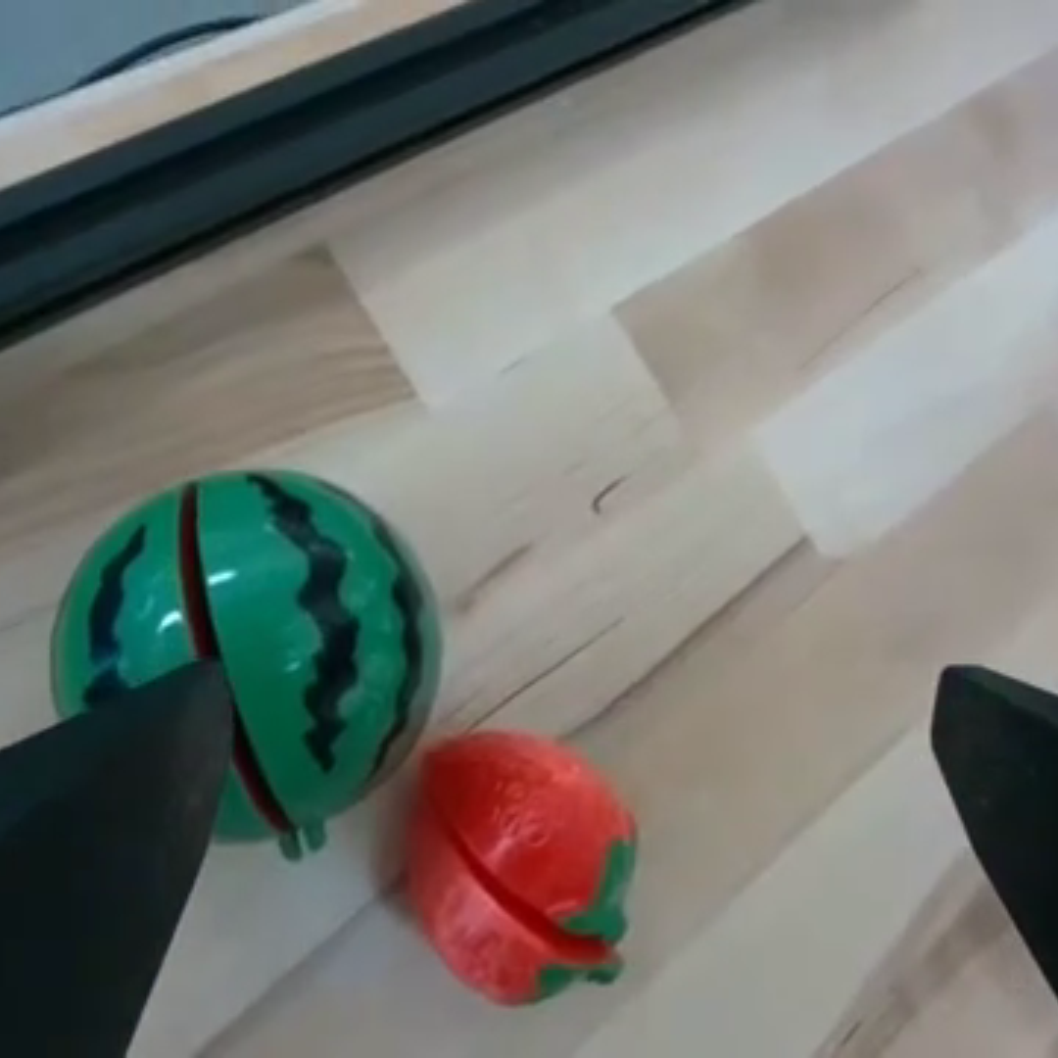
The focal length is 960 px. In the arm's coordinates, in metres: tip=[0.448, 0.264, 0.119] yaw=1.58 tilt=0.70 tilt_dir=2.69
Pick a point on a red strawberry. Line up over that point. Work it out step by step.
Red strawberry: at (518, 862)
Spot straight below the gripper: (432, 735)
Gap right in the picture ≈ 0.016 m
Gap up in the picture ≈ -0.021 m
Picture right, in the arm's axes = (cos(yaw), sin(yaw)) = (cos(1.58), sin(1.58)) = (-0.009, 1.000)
Picture up, in the arm's axes = (-sin(yaw), cos(yaw)) = (-1.000, -0.009)
Move = gap right × picture right + gap up × picture up = 0.016 × (-0.009, 1.000) + (-0.021) × (-1.000, -0.009) = (0.021, 0.016) m
Goal = tip + move = (0.448, 0.264) + (0.021, 0.016) = (0.469, 0.280) m
Distance to move = √(0.021² + 0.016²) = 0.026 m
Already lined up (within 0.02 m)? 0.026 ≥ 0.02, so no
